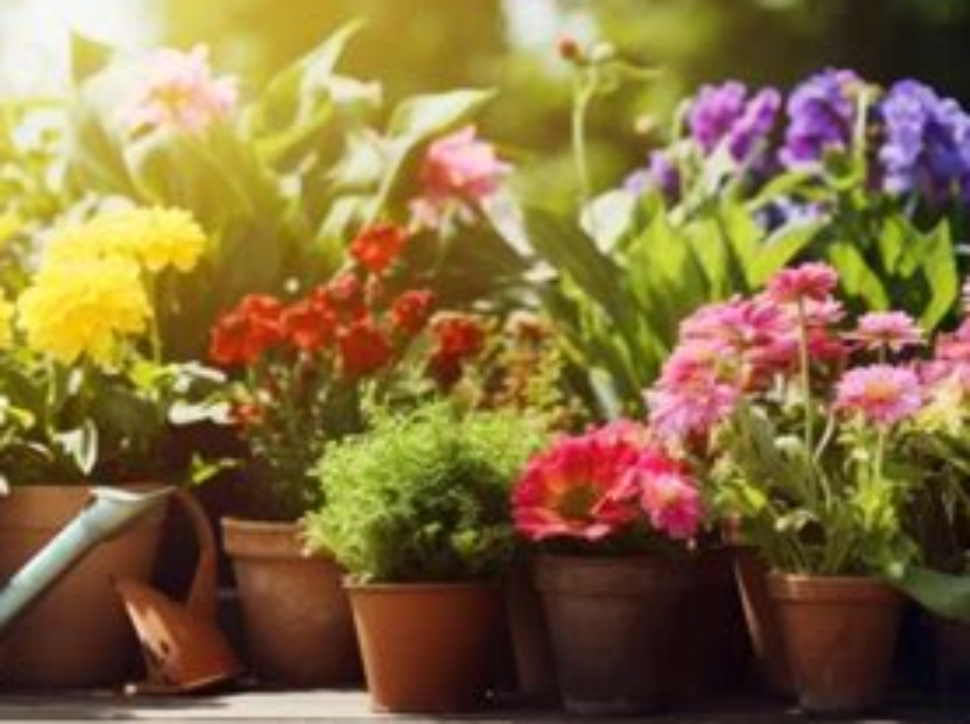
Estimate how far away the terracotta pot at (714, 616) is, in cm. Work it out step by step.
Edges: (714, 548), (714, 698)
Actual size ≈ 18.1 cm
Size in the image = 698 − 548 = 150 px
Focal length ≈ 2300 px
Depth = focal length × actual size ÷ size in the image = 2300 × 18.1 ÷ 150 = 277.5 cm
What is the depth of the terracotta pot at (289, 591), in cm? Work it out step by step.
Edges: (272, 520), (311, 687)
Actual size ≈ 21.9 cm
Size in the image = √((311 − 272)² + (687 − 520)²) = 171 px
Depth = focal length × actual size ÷ size in the image = 2300 × 21.9 ÷ 171 = 294.6 cm
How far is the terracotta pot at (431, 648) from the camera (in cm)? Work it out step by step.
Edges: (350, 611), (498, 611)
Actual size ≈ 16.9 cm
Size in the image = 498 − 350 = 148 px
Depth = focal length × actual size ÷ size in the image = 2300 × 16.9 ÷ 148 = 262.6 cm
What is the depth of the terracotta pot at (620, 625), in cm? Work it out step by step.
Edges: (610, 555), (610, 715)
Actual size ≈ 18.0 cm
Size in the image = 715 − 555 = 160 px
Depth = focal length × actual size ÷ size in the image = 2300 × 18.0 ÷ 160 = 258.8 cm
